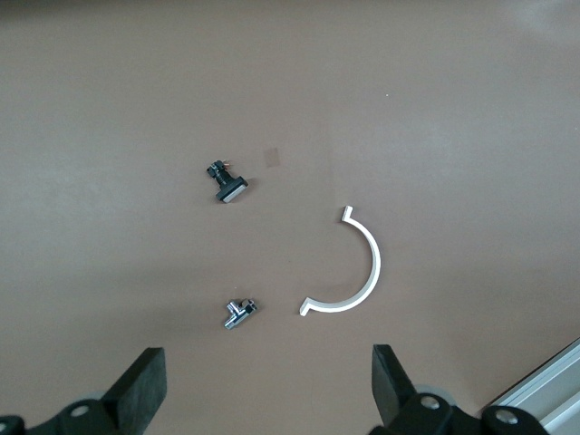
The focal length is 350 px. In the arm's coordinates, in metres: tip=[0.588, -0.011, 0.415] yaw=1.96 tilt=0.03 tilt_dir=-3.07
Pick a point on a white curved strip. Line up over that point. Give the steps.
White curved strip: at (309, 304)
Going straight down, the gripper lands at: (285, 242)
Error right in the picture ≈ 0.038 m
Error up in the picture ≈ -0.101 m
Picture right, in the arm's axes = (cos(yaw), sin(yaw)) = (cos(1.96), sin(1.96)) = (-0.379, 0.925)
Picture up, in the arm's axes = (-sin(yaw), cos(yaw)) = (-0.925, -0.379)
Move = error right × picture right + error up × picture up = 0.038 × (-0.379, 0.925) + (-0.101) × (-0.925, -0.379) = (0.079, 0.073) m
Target = tip + move = (0.588, -0.011) + (0.079, 0.073) = (0.667, 0.062) m
Length of the move = √(0.079² + 0.073²) = 0.108 m
Lined up before the move (within 0.02 m)? 0.108 ≥ 0.02, so no
